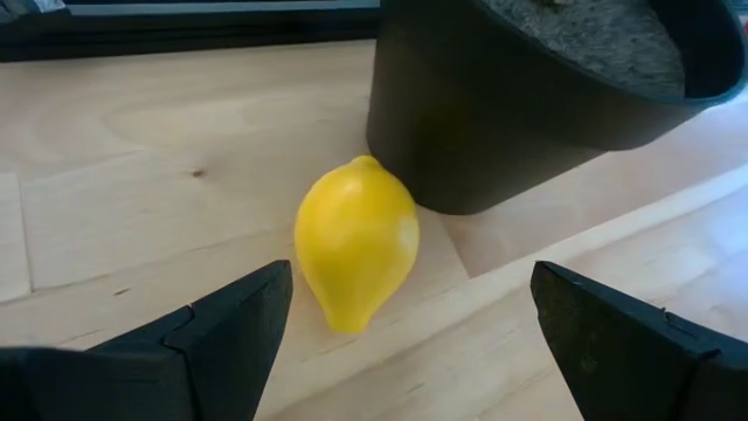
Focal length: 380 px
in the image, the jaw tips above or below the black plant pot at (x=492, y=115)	below
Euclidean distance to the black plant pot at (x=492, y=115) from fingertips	5.4 cm
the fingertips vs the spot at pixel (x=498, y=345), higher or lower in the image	higher
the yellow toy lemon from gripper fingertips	3.1 cm
